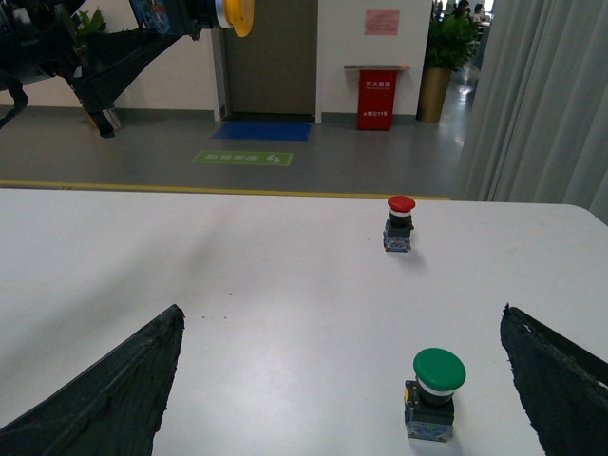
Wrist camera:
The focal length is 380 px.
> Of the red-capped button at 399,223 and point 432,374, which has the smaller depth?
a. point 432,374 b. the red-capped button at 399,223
a. point 432,374
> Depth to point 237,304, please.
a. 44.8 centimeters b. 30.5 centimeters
a. 44.8 centimeters
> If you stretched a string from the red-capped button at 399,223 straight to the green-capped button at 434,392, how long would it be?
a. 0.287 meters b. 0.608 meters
a. 0.287 meters
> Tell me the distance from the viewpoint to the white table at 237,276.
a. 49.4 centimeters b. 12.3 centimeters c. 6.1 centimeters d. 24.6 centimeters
a. 49.4 centimeters
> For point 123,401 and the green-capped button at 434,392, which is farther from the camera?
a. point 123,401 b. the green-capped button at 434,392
b. the green-capped button at 434,392
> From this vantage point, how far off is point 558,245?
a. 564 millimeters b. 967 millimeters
a. 564 millimeters
